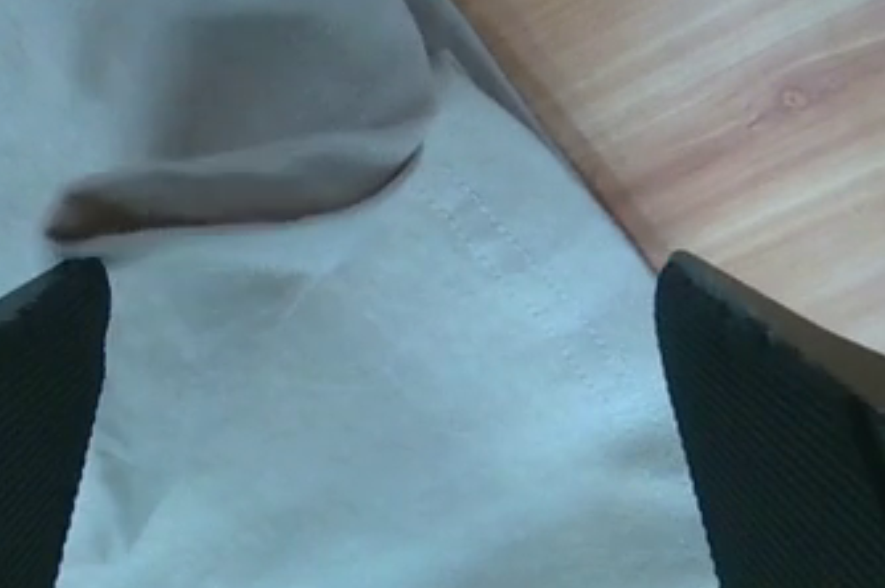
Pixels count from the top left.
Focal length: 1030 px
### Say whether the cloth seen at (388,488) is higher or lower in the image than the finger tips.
Lower

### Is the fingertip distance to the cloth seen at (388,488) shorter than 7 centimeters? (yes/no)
No

